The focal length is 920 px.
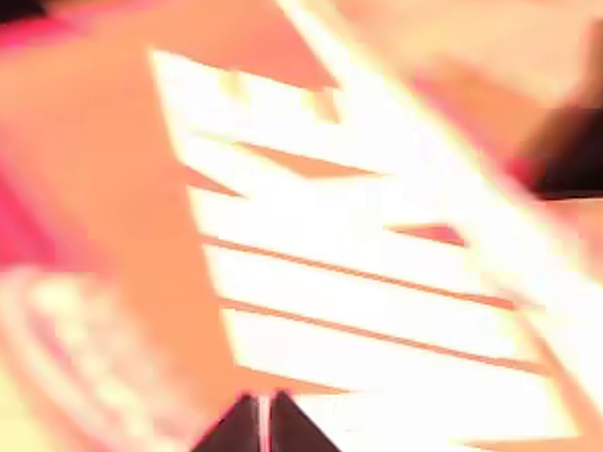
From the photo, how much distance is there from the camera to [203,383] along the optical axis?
0.335m

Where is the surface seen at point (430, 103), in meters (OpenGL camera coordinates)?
(0.064, 0.062, -0.468)

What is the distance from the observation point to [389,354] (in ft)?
1.199

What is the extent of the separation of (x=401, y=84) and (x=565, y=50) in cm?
28.8

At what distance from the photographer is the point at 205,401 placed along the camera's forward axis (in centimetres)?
33.1

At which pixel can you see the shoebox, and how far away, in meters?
(240,270), 0.372 meters

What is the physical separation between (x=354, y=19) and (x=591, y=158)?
1.001 ft

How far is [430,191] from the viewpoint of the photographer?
42.9 cm

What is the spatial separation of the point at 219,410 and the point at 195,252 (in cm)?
7.0

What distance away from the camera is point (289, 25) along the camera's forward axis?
1.563 ft

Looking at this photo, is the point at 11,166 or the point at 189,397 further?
the point at 11,166

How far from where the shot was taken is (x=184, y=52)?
1.449ft

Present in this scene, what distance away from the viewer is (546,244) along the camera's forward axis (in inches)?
16.71

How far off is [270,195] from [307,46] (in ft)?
0.347

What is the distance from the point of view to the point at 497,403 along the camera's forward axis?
36.4 centimetres

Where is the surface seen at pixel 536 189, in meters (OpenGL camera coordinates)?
(0.106, 0.017, -0.426)

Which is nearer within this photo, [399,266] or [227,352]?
[227,352]

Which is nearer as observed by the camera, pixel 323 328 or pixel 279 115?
pixel 323 328
